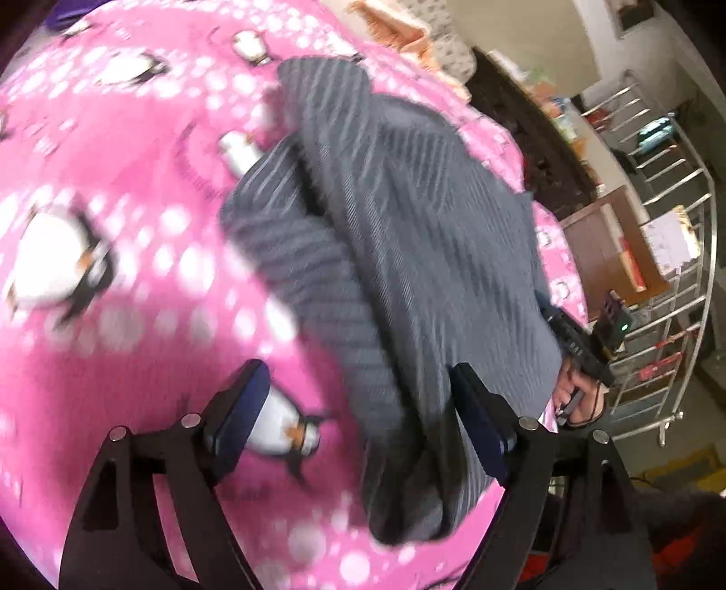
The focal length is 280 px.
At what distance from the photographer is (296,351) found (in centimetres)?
13.0

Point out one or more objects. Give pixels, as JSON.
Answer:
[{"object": "metal rack", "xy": [712, 249]}, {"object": "jacket", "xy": [386, 250]}, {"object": "cover", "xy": [114, 227]}]

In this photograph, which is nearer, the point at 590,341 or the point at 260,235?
the point at 260,235

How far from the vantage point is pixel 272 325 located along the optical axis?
0.127 metres

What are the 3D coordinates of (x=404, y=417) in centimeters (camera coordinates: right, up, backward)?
(1.9, -5.2, -11.1)

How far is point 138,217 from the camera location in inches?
3.79

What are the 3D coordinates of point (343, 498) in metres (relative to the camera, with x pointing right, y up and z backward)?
(-0.009, -0.102, -0.113)

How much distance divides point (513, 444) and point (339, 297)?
0.091m

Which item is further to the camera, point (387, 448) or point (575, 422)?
point (575, 422)

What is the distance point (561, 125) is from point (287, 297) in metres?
1.468

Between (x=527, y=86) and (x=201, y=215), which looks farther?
(x=527, y=86)

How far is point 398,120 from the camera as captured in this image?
215 millimetres

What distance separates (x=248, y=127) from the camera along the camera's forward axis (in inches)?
5.85

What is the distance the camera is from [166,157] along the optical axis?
0.363 ft

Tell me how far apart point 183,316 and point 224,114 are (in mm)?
135

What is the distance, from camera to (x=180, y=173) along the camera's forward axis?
11.6 centimetres

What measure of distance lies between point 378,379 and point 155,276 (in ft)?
0.351

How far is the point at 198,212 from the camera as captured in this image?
0.389 ft
